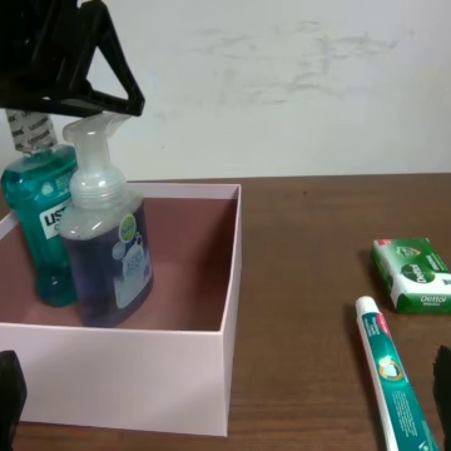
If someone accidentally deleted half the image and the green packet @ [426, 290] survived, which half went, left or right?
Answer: left
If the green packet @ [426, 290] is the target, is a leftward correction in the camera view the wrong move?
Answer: yes
